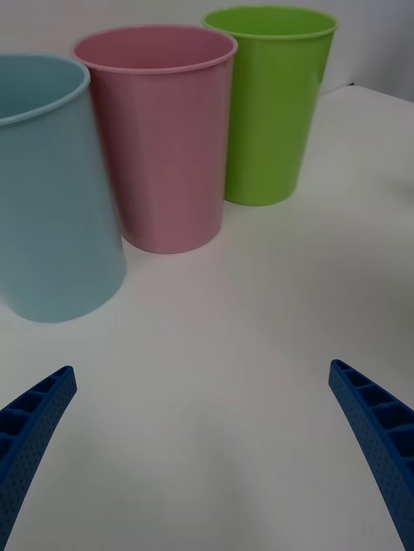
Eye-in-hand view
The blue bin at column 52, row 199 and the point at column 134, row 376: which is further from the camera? the point at column 134, row 376
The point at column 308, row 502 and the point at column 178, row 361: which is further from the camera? the point at column 178, row 361
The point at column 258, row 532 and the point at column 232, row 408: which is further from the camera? the point at column 232, row 408
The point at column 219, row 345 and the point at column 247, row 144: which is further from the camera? the point at column 247, row 144
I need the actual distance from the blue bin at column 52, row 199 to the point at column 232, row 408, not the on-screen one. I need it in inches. about 9.5 inches
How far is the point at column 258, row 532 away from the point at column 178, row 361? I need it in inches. about 6.2 inches
